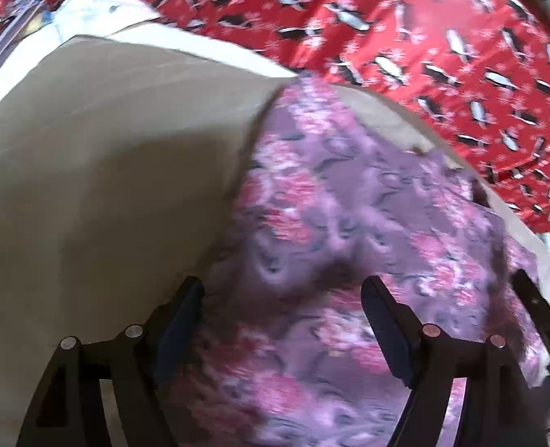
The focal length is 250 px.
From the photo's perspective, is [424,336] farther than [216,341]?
No

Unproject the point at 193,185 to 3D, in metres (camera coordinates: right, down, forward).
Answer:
(-0.047, -0.021, 0.140)

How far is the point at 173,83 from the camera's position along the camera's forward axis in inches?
6.34

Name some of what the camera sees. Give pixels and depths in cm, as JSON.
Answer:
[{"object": "pale tan board", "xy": [110, 149], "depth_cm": 13.0}]

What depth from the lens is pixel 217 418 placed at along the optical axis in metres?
0.081

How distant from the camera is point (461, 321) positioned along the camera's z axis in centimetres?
13.5

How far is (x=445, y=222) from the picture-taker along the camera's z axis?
0.553 feet

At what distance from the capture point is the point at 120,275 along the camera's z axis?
0.357 ft

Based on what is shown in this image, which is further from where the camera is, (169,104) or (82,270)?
(169,104)

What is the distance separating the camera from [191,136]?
0.150 meters

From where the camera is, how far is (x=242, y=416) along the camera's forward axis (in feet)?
0.272

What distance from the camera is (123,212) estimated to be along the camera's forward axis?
121 millimetres

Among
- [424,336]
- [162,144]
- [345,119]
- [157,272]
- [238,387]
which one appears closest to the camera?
[424,336]

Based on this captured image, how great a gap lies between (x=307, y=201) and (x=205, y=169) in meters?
0.064

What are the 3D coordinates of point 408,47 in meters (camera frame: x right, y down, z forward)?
(0.161, -0.213, 0.222)

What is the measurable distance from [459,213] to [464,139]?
0.208 metres

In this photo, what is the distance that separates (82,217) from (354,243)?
5.99 inches

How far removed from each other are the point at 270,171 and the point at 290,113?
0.160 ft
